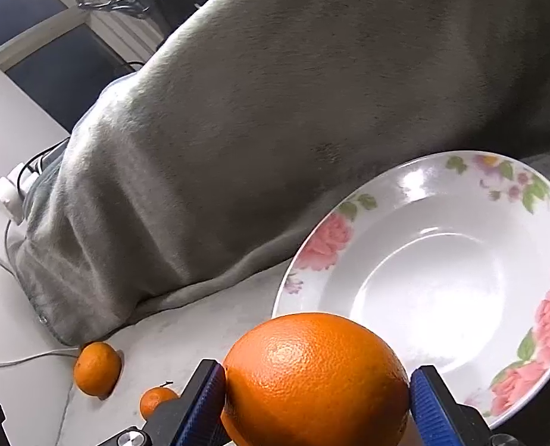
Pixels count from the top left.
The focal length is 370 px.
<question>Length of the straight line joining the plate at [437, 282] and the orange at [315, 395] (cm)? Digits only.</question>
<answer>12.2</answer>
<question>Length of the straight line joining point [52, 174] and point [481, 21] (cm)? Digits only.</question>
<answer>40.5</answer>
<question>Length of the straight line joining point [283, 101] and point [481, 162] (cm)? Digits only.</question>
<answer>12.5</answer>
